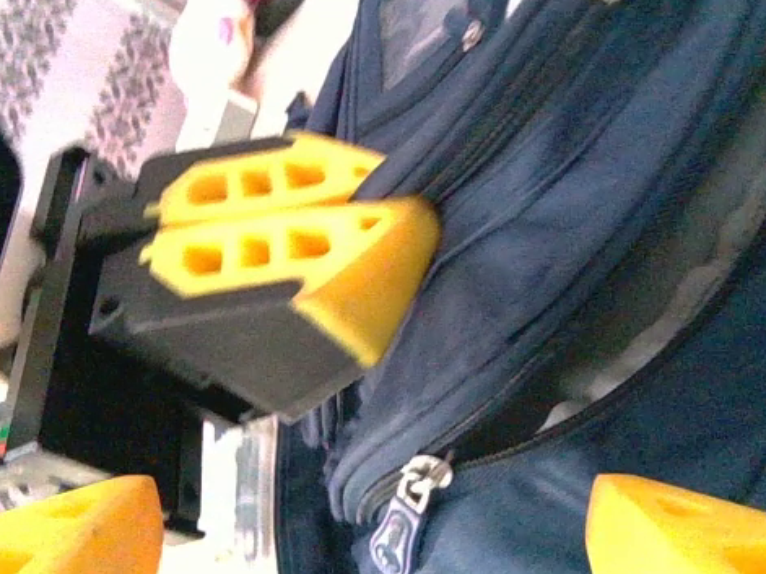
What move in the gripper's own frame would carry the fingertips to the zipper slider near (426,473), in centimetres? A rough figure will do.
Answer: right: 1 cm, down: 4 cm and forward: 5 cm
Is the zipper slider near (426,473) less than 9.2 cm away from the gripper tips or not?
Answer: yes
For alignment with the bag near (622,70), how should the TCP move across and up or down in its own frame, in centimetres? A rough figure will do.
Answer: right: 5 cm and up: 5 cm
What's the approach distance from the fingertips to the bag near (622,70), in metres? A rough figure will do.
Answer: 0.06 m
